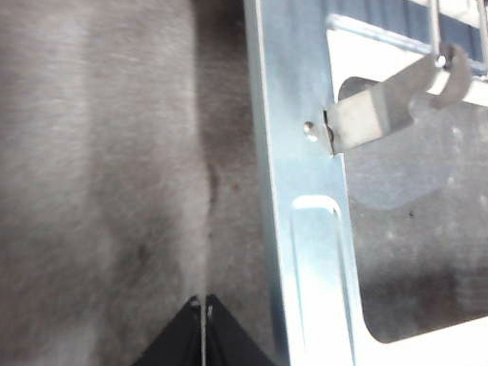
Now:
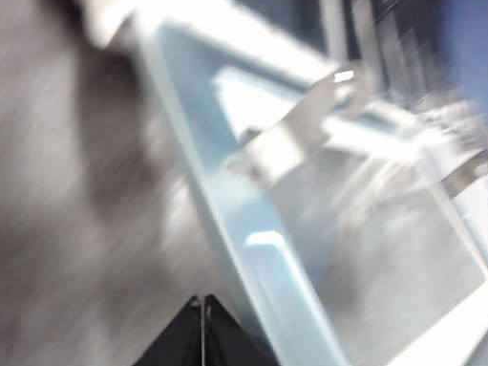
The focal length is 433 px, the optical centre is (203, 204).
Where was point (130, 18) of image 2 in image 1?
out of view
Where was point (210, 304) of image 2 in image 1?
on the gripper
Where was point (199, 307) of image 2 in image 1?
on the gripper
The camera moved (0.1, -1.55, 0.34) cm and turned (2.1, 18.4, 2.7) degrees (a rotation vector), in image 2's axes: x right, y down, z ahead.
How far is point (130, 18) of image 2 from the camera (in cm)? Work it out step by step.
Match in image 1: out of view, so can't triangulate
Depth by eye ≈ 15.8 cm
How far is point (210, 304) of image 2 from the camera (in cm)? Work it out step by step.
Match in image 1: it moves with the camera, so can't triangulate
Depth by eye ≈ 11.2 cm
